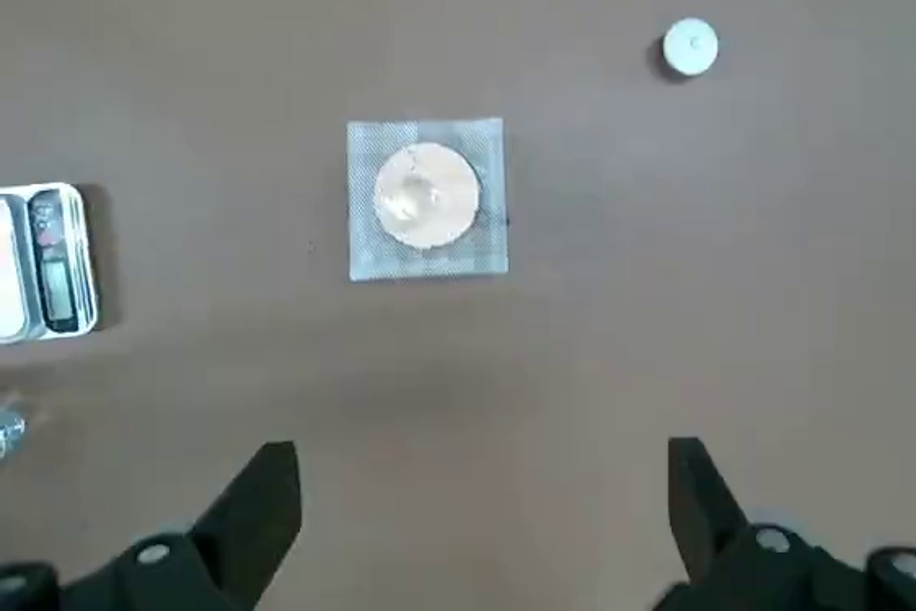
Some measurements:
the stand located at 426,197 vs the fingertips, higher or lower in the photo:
Higher.
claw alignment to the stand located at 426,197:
Left by 0.070 metres / up by 0.034 metres.
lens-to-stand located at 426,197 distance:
0.499 metres.
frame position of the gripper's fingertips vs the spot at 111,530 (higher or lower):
Higher.
